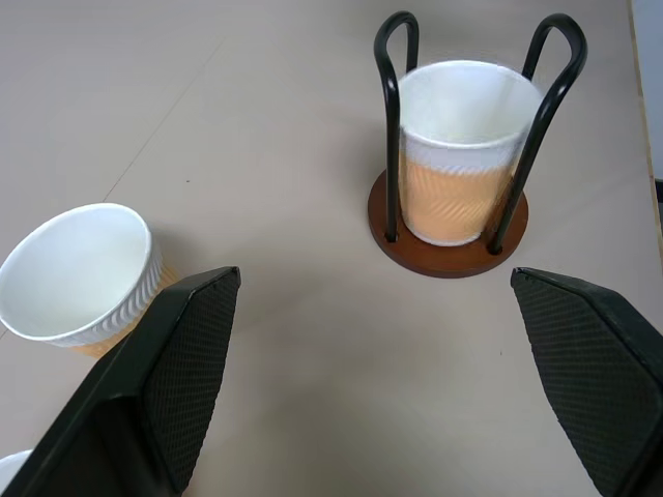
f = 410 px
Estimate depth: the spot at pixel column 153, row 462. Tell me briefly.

2.5 inches, roughly.

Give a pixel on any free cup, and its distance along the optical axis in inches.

column 84, row 273, 8.7 inches

